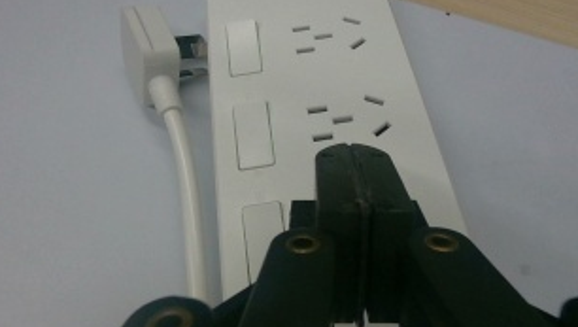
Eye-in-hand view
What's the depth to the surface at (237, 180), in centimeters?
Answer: 15.3 centimeters from the camera.
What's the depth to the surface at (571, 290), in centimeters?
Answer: 14.9 centimeters from the camera.
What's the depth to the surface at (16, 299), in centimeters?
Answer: 16.5 centimeters from the camera.
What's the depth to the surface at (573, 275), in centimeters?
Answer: 15.2 centimeters from the camera.
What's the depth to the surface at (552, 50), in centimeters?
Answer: 19.8 centimeters from the camera.
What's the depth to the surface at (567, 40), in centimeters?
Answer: 22.8 centimeters from the camera.
